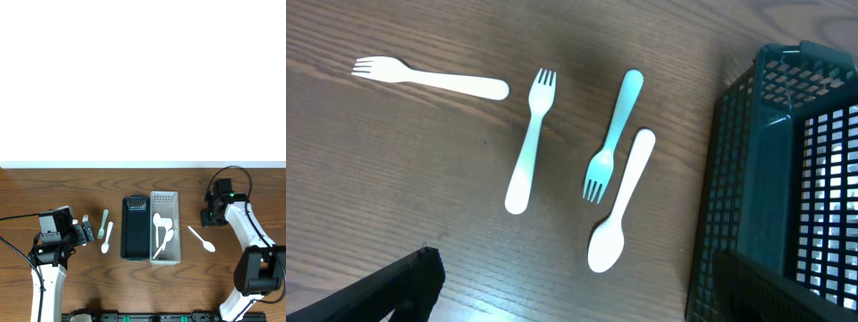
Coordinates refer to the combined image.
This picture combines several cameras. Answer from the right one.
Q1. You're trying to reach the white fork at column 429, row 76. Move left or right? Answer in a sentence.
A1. With respect to the fingers, the white fork at column 429, row 76 is located on the left.

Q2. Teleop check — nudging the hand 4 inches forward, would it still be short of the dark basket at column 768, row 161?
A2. yes

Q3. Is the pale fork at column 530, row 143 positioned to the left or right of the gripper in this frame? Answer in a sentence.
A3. The pale fork at column 530, row 143 is positioned to the gripper's left.

